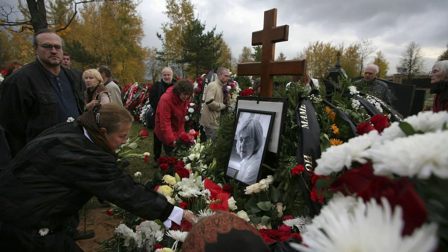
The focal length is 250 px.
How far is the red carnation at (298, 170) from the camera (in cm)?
178.6
